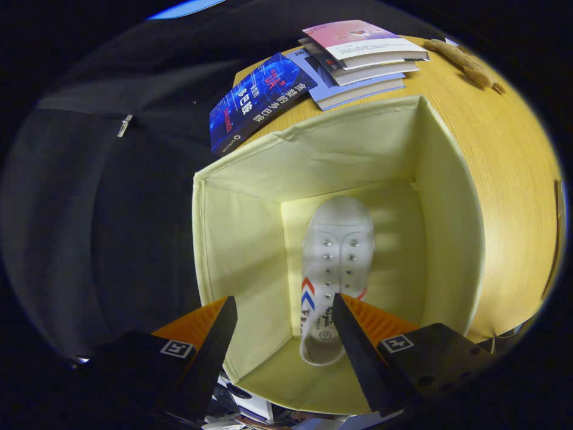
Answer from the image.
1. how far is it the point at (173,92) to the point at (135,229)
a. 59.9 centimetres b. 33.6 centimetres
a. 59.9 centimetres
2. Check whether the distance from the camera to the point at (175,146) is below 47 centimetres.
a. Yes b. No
b. No
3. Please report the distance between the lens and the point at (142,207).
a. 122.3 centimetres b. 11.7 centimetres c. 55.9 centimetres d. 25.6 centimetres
c. 55.9 centimetres
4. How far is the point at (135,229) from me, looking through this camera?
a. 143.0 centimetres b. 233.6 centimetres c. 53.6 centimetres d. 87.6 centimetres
c. 53.6 centimetres
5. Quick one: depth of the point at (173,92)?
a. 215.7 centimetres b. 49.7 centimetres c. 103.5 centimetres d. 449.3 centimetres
b. 49.7 centimetres
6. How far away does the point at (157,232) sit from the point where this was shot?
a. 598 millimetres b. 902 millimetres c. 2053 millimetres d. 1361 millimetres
a. 598 millimetres
